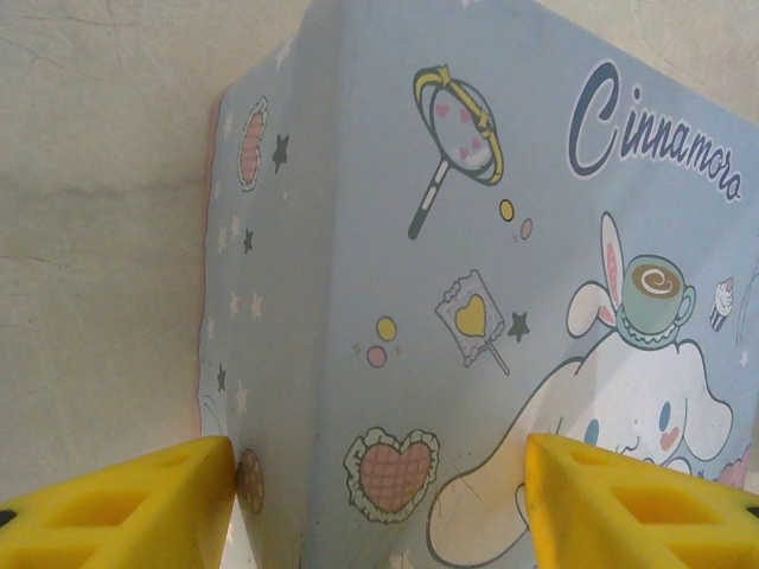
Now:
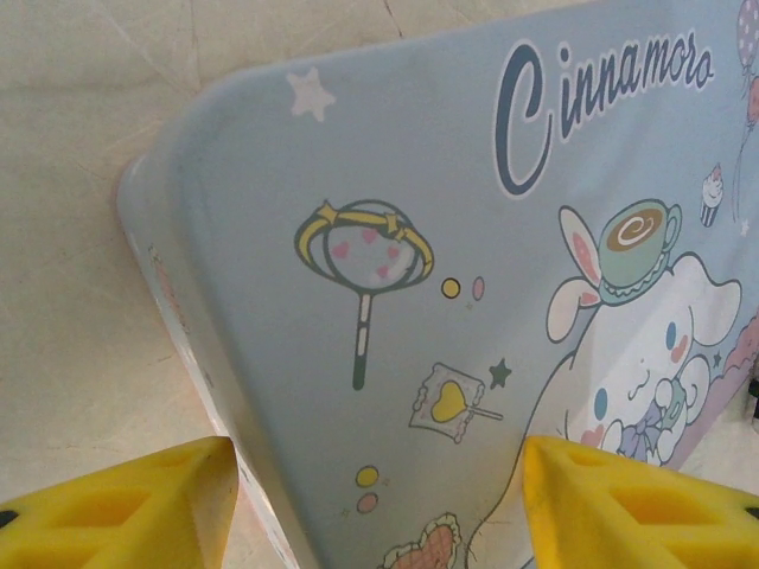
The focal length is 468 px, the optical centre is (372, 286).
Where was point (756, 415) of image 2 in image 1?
out of view
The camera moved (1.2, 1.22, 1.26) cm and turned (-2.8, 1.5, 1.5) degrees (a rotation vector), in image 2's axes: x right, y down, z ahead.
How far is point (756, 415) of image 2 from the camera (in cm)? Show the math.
In image 1: out of view, so can't triangulate
Depth ~ 40.0 cm
